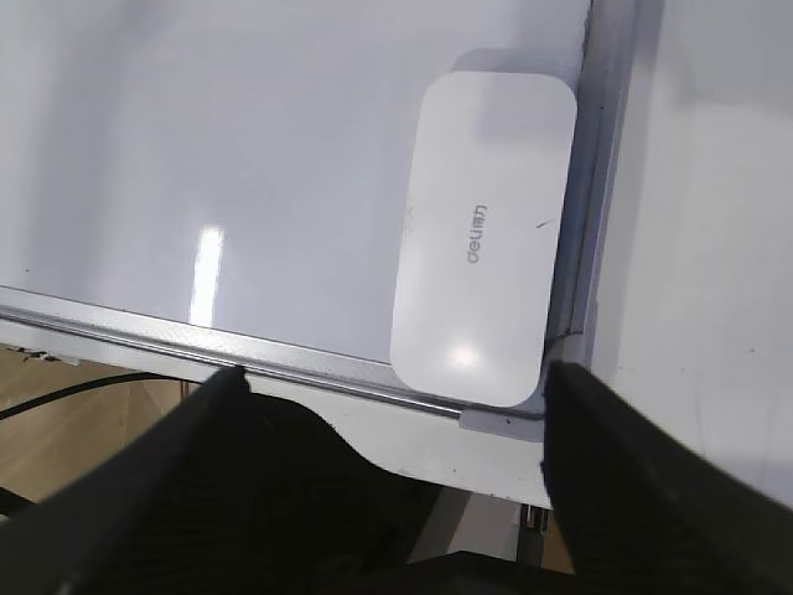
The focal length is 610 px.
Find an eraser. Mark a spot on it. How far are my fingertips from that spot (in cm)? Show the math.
Where the fingertips would meet: at (393, 402), depth ≈ 12.1 cm
Eraser: at (487, 237), depth ≈ 23.5 cm
Forward = object depth - fingertip depth = 23.5 - 12.1 = 11.4 cm
Right of the fingertips ≈ 3.5 cm
Down from the fingertips ≈ -4.0 cm
Distance = √(forward² + right² + down²) = √(11.4² + 3.5² + (-4.0)²) = 12.6 cm
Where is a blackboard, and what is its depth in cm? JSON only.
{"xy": [185, 186], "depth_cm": 30.9}
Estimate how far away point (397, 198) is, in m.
0.280
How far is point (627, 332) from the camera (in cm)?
26.3
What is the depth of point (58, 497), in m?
0.075
